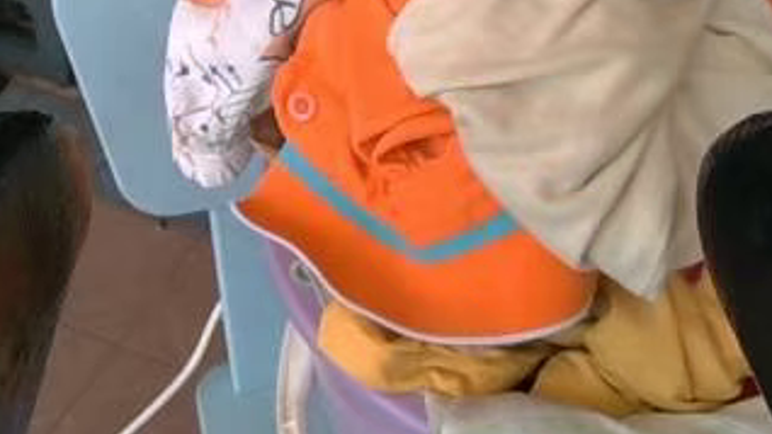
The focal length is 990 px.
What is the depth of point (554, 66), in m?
0.312
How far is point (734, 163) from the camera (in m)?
0.097
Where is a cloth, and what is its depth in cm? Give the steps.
Position in the image: (367, 192)
Edge pixels: (309, 23), (464, 341)
Apparent size = sqrt((464 - 309)**2 + (341 - 23)**2) = 354 px
Physical size ~ 13.5 cm
Distance = focal length * physical size / apparent size = 990 * 13.5 / 354 = 37.8 cm
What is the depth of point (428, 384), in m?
0.358
